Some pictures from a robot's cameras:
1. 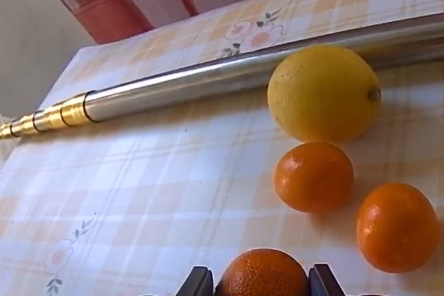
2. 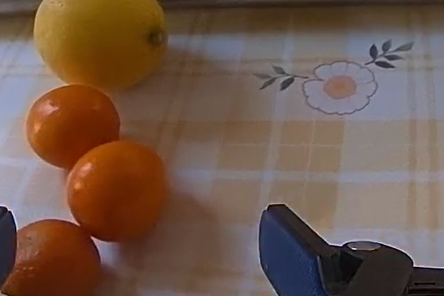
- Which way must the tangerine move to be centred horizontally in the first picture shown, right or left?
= left
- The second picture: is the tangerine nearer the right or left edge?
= left
